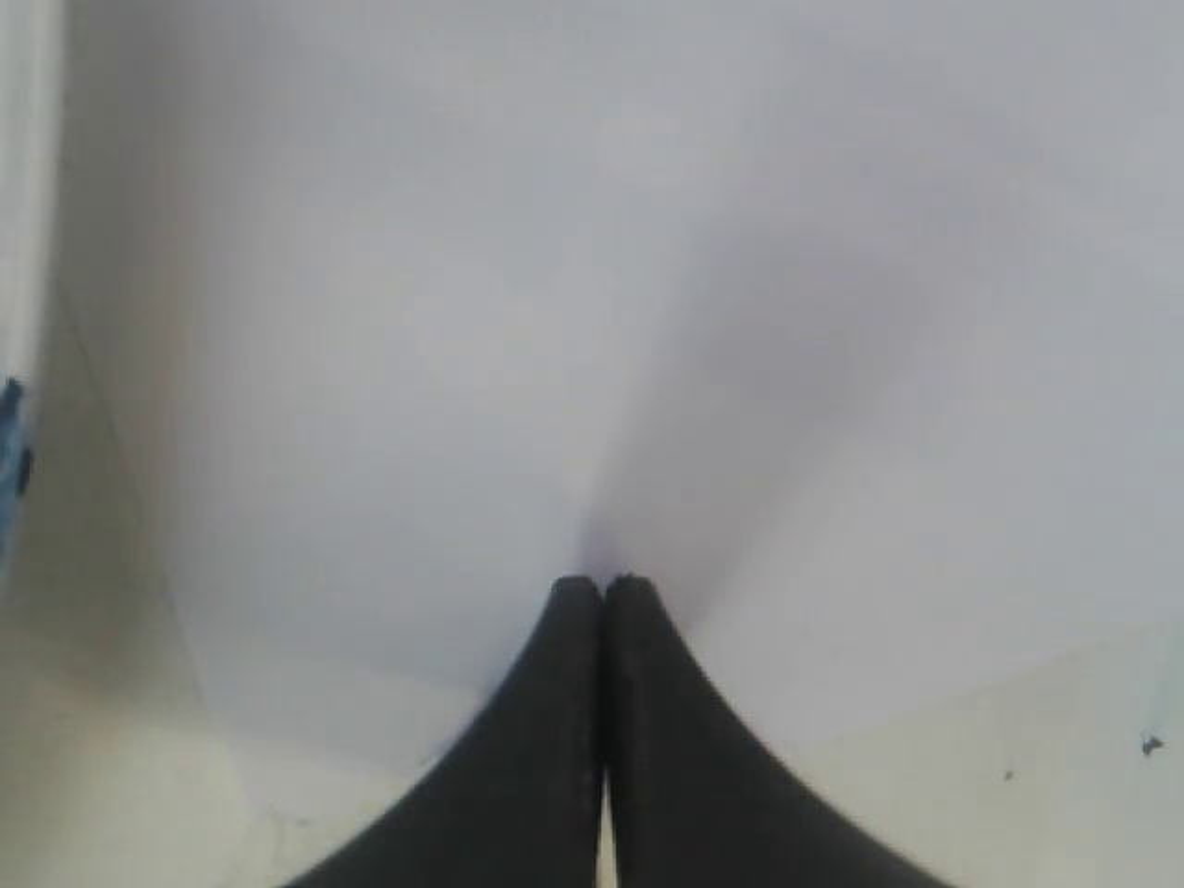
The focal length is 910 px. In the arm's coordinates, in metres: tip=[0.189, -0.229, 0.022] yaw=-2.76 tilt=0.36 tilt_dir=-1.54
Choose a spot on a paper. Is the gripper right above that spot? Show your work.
Paper: at (774, 309)
Spot straight below the gripper: (595, 636)
Error right in the picture ≈ 0.025 m
Error up in the picture ≈ 0.045 m
Picture right, in the arm's axes = (cos(yaw), sin(yaw)) = (cos(-2.76), sin(-2.76)) = (-0.928, -0.372)
Picture up, in the arm's axes = (-sin(yaw), cos(yaw)) = (0.372, -0.928)
Move = error right * picture right + error up * picture up = 0.025 * (-0.928, -0.372) + 0.045 * (0.372, -0.928) = (-0.006, -0.051) m
Target = tip + move = (0.189, -0.229) + (-0.006, -0.051) = (0.183, -0.280) m
Length of the move = sqrt((-0.006)^2 + (-0.051)^2) = 0.051 m
Lined up (within 0.02 m)? 0.051 >= 0.02, so no
